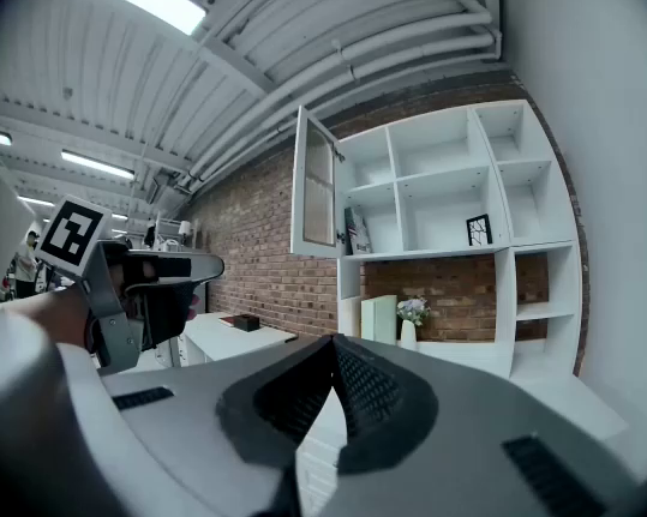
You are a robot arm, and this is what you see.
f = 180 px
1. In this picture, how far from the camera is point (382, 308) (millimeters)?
732
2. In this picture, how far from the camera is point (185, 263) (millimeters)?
160
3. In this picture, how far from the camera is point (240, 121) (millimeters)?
1295
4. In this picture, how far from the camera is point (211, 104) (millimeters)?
1361
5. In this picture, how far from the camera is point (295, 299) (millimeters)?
1331
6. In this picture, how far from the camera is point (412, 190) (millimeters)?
750
